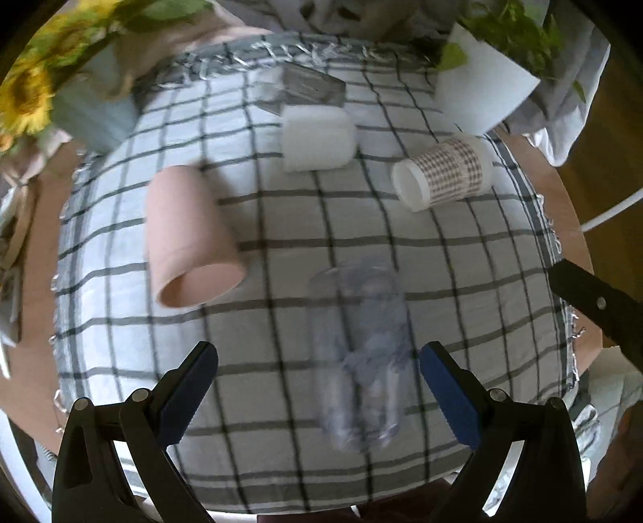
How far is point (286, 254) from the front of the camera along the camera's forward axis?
0.22m

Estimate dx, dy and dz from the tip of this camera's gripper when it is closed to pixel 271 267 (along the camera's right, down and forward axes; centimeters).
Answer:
(-4.2, -4.0, 8.9)

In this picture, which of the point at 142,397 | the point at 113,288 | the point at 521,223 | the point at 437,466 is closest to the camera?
the point at 142,397

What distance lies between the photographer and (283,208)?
0.768ft

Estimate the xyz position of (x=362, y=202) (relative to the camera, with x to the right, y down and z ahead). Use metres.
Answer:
(0.044, -0.071, 0.242)

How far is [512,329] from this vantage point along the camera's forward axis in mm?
217

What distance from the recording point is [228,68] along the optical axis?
0.937 ft

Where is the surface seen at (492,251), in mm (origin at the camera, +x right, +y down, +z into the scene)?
(207, -25, 239)

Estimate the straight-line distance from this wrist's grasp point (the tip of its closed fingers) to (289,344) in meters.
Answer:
0.08

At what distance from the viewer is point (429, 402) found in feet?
0.64

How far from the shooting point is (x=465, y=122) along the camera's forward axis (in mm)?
281

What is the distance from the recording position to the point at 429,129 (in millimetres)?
282

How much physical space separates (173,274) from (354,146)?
0.19 meters

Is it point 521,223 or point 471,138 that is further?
point 521,223

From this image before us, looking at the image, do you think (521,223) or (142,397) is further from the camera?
(521,223)

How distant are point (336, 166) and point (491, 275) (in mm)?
210

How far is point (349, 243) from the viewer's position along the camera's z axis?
9.03 inches

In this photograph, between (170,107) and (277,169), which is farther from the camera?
(170,107)

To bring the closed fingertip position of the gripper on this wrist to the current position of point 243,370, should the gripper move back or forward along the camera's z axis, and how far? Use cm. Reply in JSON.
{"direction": "forward", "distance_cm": 6.5}

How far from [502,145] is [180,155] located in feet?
1.60

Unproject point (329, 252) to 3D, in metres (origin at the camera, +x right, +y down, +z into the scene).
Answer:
(0.010, -0.019, 0.226)

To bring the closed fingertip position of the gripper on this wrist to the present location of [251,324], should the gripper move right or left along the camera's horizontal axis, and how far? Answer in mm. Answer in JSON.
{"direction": "left", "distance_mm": 58}

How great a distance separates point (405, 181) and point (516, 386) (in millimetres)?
271

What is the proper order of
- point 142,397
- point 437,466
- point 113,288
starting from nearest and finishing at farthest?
point 142,397
point 437,466
point 113,288

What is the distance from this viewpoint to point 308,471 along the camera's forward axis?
0.17 metres

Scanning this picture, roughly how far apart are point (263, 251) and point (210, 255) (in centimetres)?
7.3

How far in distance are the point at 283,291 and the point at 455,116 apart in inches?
14.24
